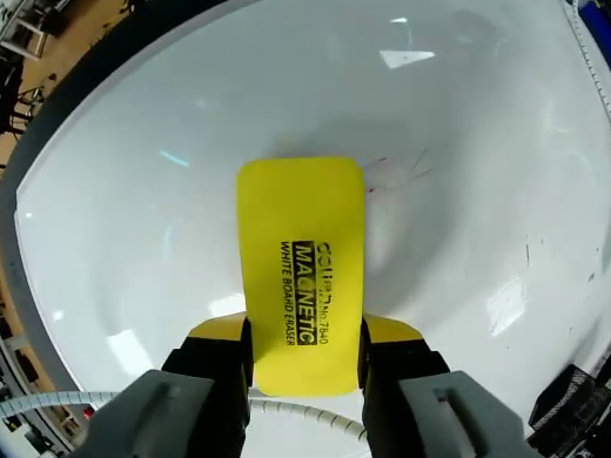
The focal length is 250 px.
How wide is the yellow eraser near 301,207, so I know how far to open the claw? It measures about 4.4 centimeters.
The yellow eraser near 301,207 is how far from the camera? Estimated at 8.8 centimeters.
